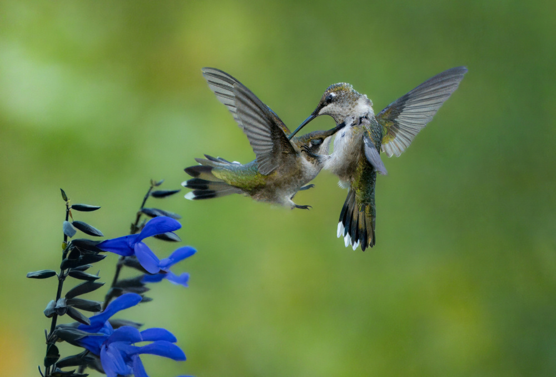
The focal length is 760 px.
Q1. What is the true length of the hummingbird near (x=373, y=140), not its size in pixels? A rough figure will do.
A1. 3 inches

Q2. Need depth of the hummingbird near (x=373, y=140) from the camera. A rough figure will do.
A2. 13 inches

